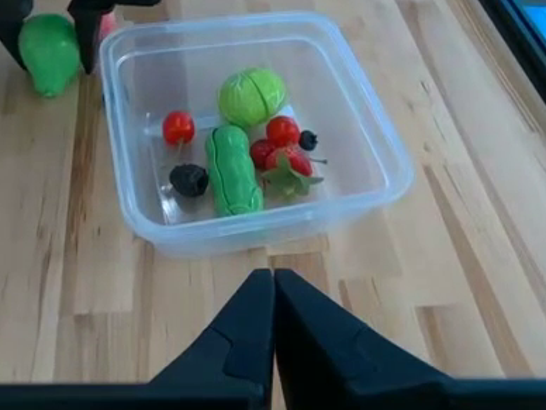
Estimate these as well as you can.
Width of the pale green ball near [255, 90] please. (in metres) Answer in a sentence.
In reality, the pale green ball near [255, 90] is 0.051 m wide.
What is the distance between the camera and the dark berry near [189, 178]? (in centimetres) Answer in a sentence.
The dark berry near [189, 178] lies at roughly 31.7 cm from the camera.
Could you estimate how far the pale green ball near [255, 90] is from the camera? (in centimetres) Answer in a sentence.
The z-distance from the camera to the pale green ball near [255, 90] is 33.2 cm.
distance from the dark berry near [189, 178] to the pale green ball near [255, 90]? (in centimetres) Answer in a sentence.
The straight-line distance between the dark berry near [189, 178] and the pale green ball near [255, 90] is 8.1 cm.
